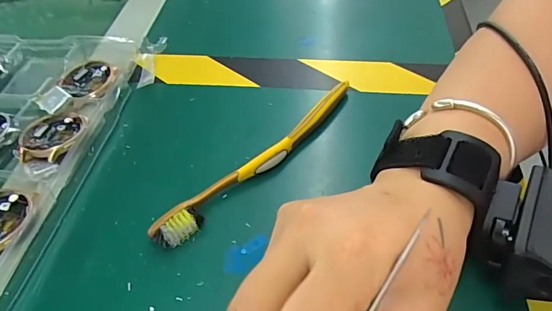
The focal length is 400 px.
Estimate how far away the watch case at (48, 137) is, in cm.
28.7
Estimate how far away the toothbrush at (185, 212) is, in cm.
27.0
